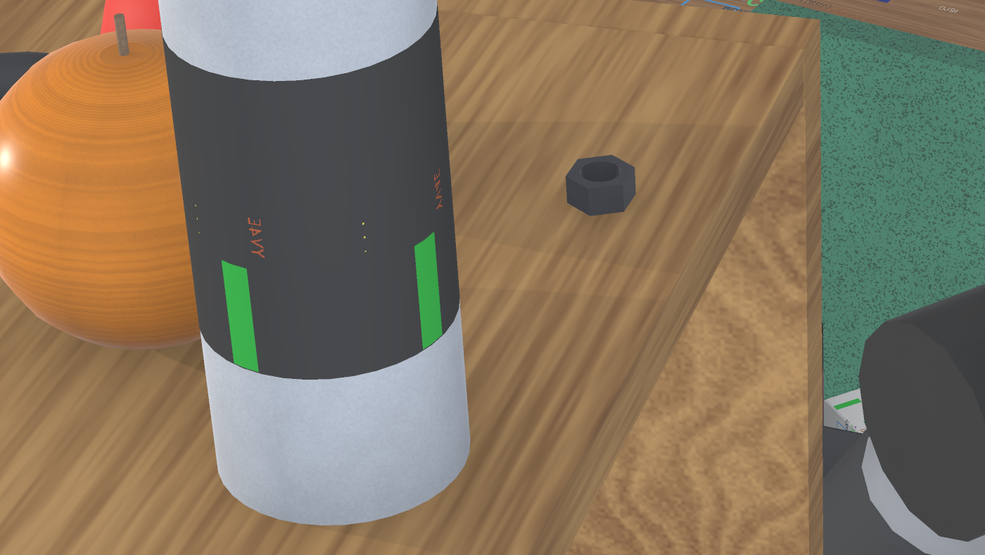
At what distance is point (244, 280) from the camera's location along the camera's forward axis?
70.2cm

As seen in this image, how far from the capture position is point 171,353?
2.615 ft

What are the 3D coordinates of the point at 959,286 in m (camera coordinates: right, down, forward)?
(0.243, 0.005, 1.668)

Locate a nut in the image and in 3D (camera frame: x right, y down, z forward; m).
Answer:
(601, 185), at (0.028, -0.024, 0.838)

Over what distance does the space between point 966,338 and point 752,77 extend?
266 millimetres

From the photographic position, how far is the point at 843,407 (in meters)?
1.65

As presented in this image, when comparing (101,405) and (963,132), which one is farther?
(963,132)

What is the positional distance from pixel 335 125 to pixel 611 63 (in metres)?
0.25

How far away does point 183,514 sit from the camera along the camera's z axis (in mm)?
739

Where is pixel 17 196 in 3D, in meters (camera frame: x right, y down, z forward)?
(-0.113, -0.019, 0.761)

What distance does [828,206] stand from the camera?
169.4 cm

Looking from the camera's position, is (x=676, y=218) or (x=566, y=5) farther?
(x=566, y=5)

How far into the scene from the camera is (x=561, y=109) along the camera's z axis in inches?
35.11

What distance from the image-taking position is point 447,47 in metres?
0.93

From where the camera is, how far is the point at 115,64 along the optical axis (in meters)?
0.77

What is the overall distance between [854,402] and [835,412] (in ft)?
0.04

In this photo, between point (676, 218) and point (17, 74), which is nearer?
point (676, 218)

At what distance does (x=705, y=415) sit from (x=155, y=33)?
0.28 meters
